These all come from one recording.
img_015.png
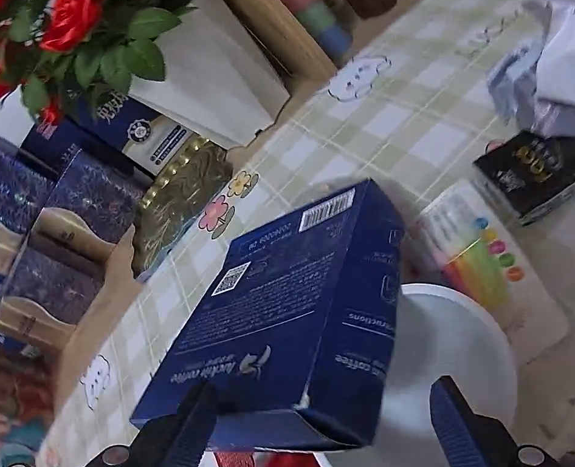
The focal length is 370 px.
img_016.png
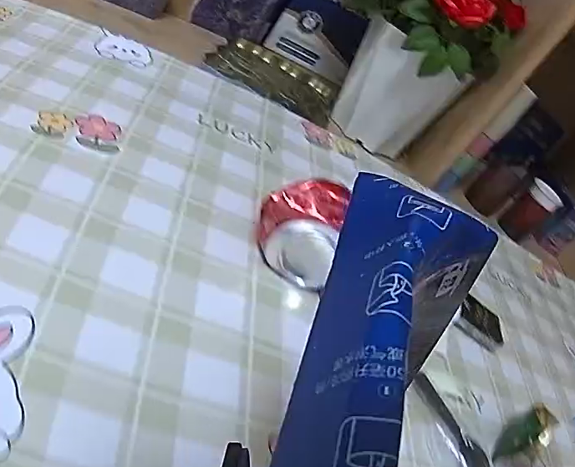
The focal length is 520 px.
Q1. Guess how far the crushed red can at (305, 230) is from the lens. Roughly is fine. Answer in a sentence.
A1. The range from the camera to the crushed red can at (305, 230) is 380 mm.

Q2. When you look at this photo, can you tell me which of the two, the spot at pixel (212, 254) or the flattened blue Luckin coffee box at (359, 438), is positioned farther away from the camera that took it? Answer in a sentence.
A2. Of the spot at pixel (212, 254) and the flattened blue Luckin coffee box at (359, 438), the camera is farther from the spot at pixel (212, 254).

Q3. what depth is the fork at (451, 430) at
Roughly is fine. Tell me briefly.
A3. The fork at (451, 430) is at a depth of 363 mm.

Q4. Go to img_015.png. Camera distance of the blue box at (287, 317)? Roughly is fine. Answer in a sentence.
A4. The camera sees the blue box at (287, 317) at a depth of 136 mm.

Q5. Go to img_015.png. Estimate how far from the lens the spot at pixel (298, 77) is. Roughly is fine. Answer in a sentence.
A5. The estimated depth of the spot at pixel (298, 77) from the camera is 489 mm.

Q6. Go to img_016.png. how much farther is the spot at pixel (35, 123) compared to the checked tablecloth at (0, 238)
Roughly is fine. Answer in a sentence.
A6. The camera's distance to the spot at pixel (35, 123) is greater than its distance to the checked tablecloth at (0, 238) by 99 mm.

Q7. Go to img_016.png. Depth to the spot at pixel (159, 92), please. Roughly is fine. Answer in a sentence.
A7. As far as I can tell, the spot at pixel (159, 92) is 531 mm from the camera.

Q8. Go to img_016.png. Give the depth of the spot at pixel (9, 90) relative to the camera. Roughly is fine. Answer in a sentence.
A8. Measured from the camera, the spot at pixel (9, 90) is 403 mm away.

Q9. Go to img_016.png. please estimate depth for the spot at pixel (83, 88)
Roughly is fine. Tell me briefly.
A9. The spot at pixel (83, 88) sits 464 mm from the camera.

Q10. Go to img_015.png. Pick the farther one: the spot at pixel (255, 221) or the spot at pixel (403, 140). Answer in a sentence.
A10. From the camera's viewpoint, the farther of the spot at pixel (255, 221) and the spot at pixel (403, 140) is the spot at pixel (255, 221).

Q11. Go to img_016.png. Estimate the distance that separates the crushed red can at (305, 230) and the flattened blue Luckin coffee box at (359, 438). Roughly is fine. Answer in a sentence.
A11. Going straight from the crushed red can at (305, 230) to the flattened blue Luckin coffee box at (359, 438) covers 308 mm.

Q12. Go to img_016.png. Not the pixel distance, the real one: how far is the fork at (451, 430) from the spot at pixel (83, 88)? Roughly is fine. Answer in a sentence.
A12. distance from the fork at (451, 430) to the spot at pixel (83, 88) is roughly 452 mm

